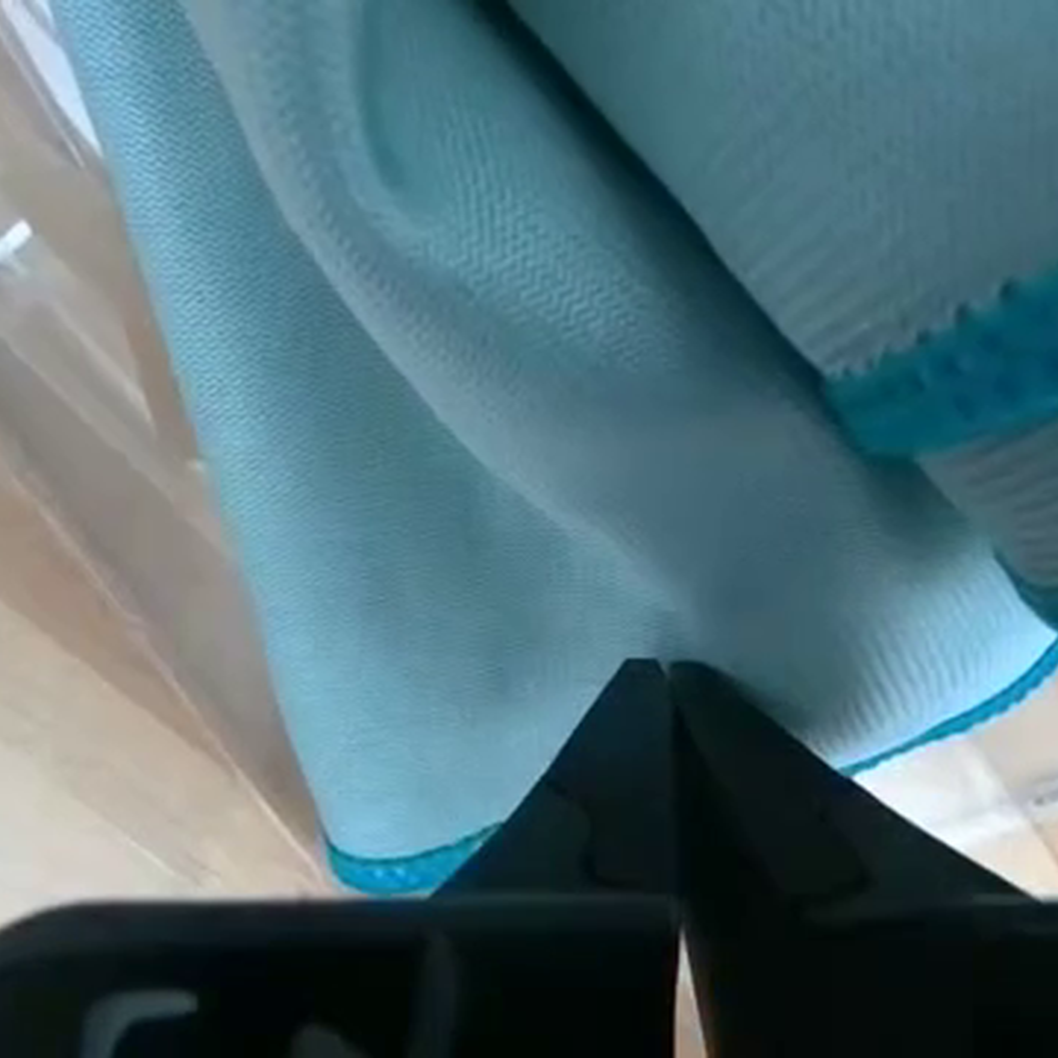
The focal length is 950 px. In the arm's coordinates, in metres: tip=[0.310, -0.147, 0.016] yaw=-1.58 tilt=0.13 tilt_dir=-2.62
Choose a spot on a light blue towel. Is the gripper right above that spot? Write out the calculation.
Light blue towel: at (527, 260)
Where the gripper would land: (667, 645)
Error right in the picture: about -0.016 m
Error up in the picture: about 0.047 m
Picture right, in the arm's axes = (cos(yaw), sin(yaw)) = (cos(-1.58), sin(-1.58)) = (-0.009, -1.000)
Picture up, in the arm's axes = (-sin(yaw), cos(yaw)) = (1.000, -0.009)
Move = error right * picture right + error up * picture up = -0.016 * (-0.009, -1.000) + 0.047 * (1.000, -0.009) = (0.047, 0.016) m
Target = tip + move = (0.310, -0.147) + (0.047, 0.016) = (0.357, -0.131) m
Length of the move = sqrt(0.047^2 + 0.016^2) = 0.050 m
Lined up (within 0.02 m)? 0.050 >= 0.02, so no
